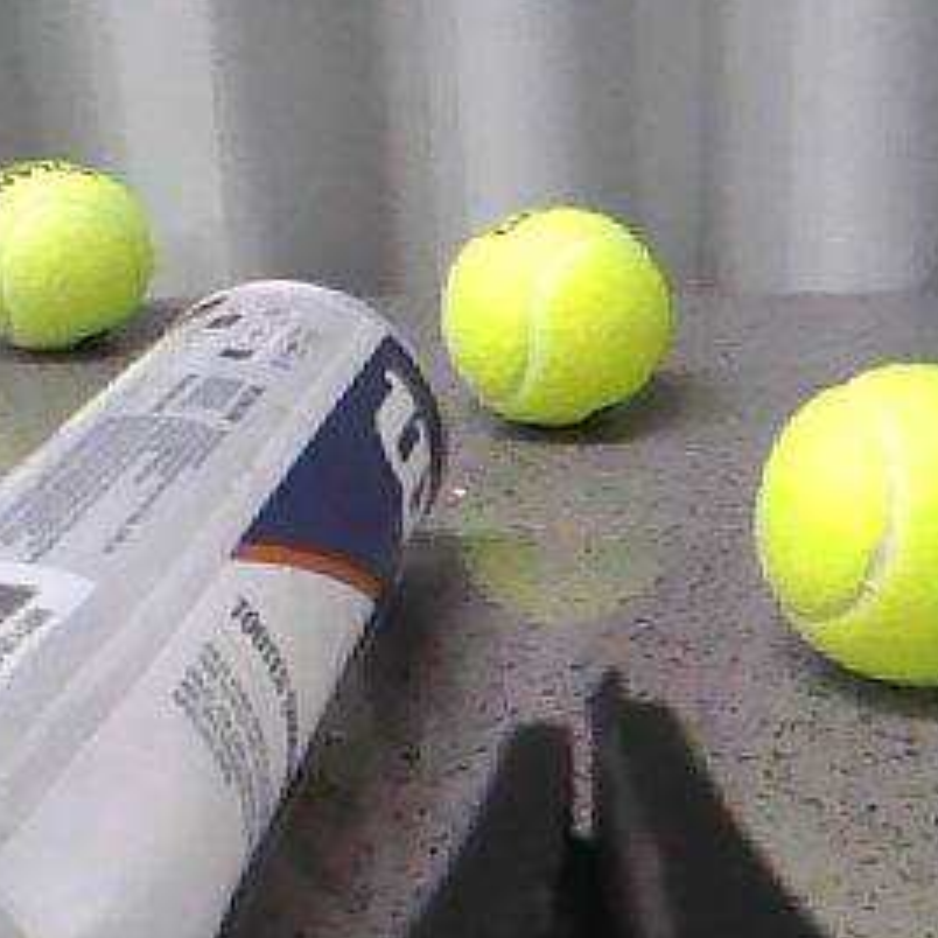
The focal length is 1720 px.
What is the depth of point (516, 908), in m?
0.09
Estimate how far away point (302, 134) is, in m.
0.68
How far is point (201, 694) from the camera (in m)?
0.26
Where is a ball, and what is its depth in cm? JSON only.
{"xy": [918, 526], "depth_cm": 33.3}
